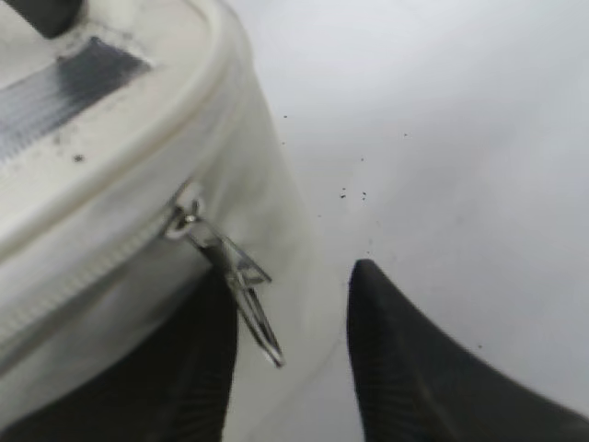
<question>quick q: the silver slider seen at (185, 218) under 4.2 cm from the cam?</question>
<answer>No.</answer>
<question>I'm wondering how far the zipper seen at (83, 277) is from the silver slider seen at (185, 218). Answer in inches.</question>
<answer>0.8 in.</answer>
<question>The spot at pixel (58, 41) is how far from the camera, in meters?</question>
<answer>0.105 m.</answer>
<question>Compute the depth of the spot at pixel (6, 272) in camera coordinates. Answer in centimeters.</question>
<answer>6.7 cm.</answer>
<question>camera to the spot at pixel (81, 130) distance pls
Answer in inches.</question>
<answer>2.9 in.</answer>
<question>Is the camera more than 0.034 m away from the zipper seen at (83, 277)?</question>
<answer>Yes.</answer>
